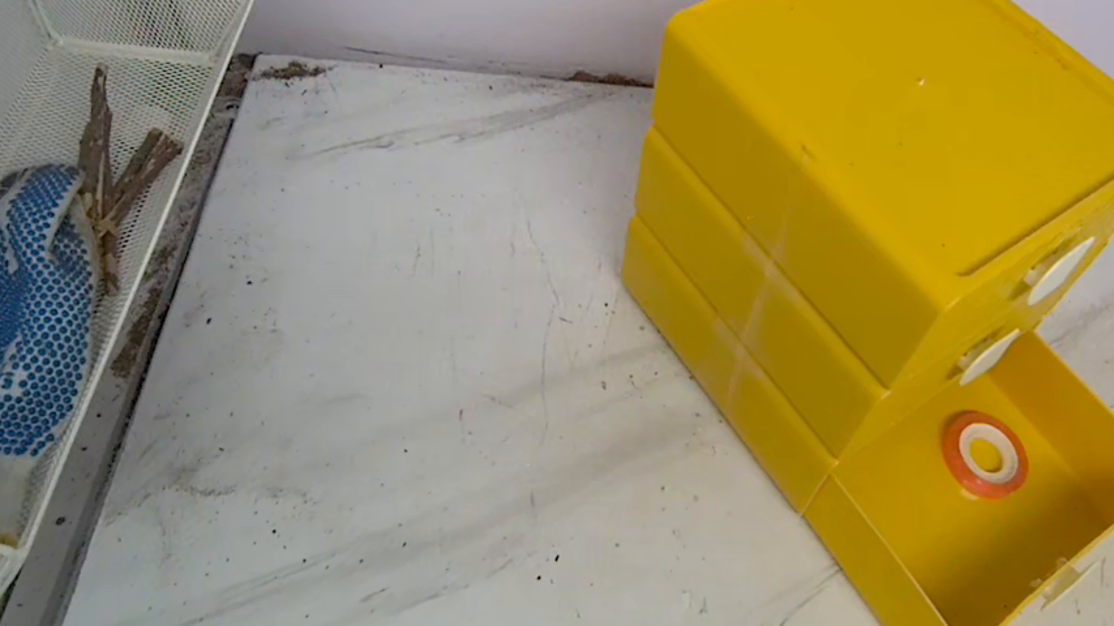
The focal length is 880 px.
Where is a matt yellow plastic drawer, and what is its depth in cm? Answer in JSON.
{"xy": [921, 153], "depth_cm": 42.3}
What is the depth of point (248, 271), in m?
0.621
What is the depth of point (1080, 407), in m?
0.559
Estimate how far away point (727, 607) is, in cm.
51.9
